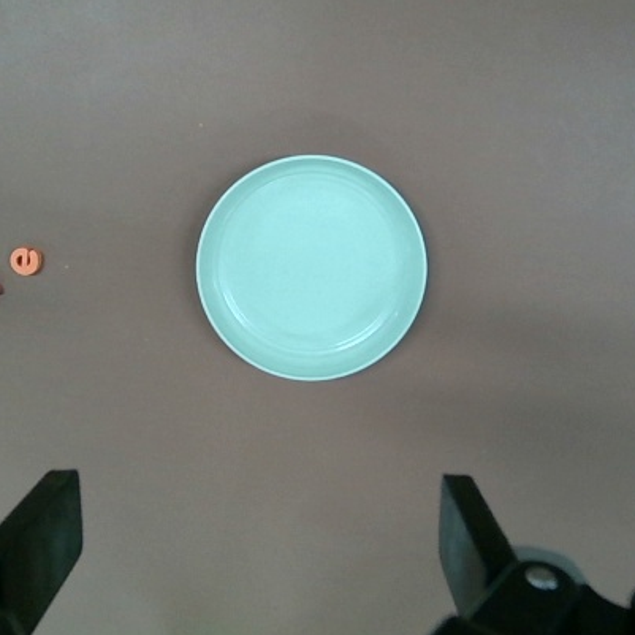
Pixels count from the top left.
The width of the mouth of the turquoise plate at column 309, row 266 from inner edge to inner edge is 19.0 cm.
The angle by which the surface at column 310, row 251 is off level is 2°.
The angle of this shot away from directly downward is 16°.
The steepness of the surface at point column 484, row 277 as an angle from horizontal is 0°.
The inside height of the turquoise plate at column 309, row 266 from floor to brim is 1.5 cm.
